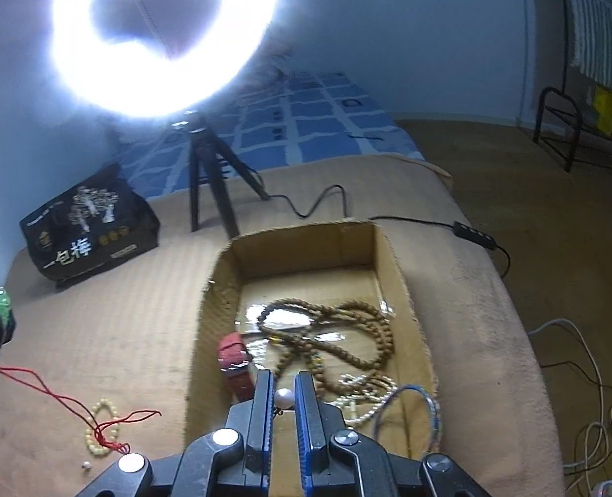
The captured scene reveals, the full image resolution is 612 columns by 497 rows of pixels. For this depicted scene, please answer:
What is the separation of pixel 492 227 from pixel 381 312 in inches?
31.49

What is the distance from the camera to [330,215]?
0.436 metres

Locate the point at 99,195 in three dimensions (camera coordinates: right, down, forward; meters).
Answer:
(-0.314, -0.096, 0.385)

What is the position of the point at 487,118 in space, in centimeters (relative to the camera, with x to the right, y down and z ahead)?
(113.1, -85.8, 152.3)

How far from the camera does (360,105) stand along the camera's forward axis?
2.825 feet

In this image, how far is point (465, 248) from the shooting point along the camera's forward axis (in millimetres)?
364

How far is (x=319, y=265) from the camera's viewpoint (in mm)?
348

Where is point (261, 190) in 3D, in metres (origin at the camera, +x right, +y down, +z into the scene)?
(-0.070, -0.096, 0.484)

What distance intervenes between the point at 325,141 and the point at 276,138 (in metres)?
0.135

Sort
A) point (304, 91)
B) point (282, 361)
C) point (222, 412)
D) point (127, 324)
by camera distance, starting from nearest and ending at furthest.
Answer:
point (222, 412) < point (282, 361) < point (127, 324) < point (304, 91)

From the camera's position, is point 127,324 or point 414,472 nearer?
point 414,472

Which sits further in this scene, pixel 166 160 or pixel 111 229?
pixel 166 160

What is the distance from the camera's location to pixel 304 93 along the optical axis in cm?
104.6

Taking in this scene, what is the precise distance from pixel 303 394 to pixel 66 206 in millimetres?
483

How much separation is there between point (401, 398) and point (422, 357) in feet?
0.169

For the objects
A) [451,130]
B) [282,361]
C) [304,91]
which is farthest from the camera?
[451,130]

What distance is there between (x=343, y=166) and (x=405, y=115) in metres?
1.309

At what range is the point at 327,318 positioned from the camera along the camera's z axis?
0.975 ft

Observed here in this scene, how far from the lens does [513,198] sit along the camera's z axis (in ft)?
3.176

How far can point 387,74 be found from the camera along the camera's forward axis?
1.407 m

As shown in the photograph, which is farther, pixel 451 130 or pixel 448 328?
pixel 451 130

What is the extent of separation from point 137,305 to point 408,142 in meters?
0.609

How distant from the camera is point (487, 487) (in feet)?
0.521
